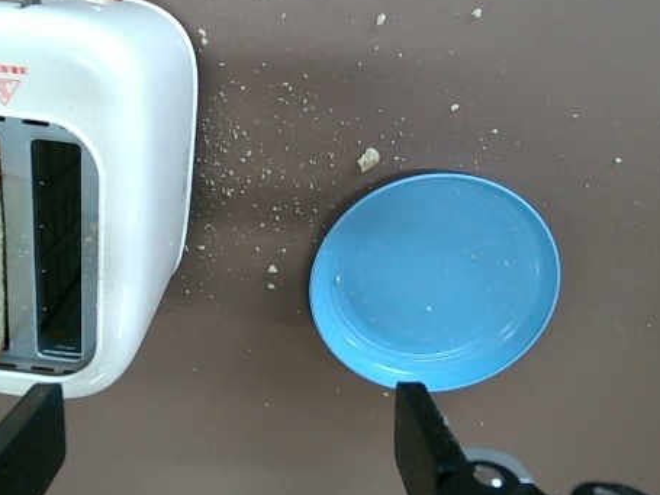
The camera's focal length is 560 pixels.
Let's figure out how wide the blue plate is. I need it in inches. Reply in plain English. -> 7.8 inches, roughly.
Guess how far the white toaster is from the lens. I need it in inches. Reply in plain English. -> I'd say 11.0 inches.
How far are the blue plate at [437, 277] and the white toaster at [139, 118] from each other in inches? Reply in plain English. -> About 11.7 inches, straight-line.
